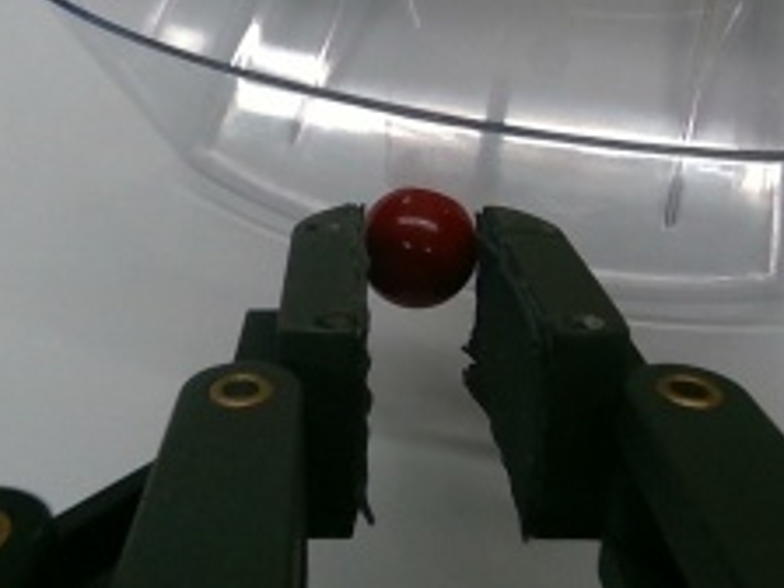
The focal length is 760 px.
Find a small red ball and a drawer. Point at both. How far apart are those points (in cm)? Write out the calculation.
Small red ball: pixel (418, 246), depth ≈ 9.9 cm
Drawer: pixel (530, 68), depth ≈ 16.8 cm
Offset in the image plane ≈ 4.8 cm
Depth offset = 16.8 - 9.9 = 6.9 cm
Straight-line distance = sqrt(offset in the image plane^2 + depth offset^2) = sqrt(4.8^2 + 6.9^2) = 8.4 cm
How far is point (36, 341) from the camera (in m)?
0.149
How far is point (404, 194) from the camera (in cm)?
10.4
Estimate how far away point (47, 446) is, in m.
0.138
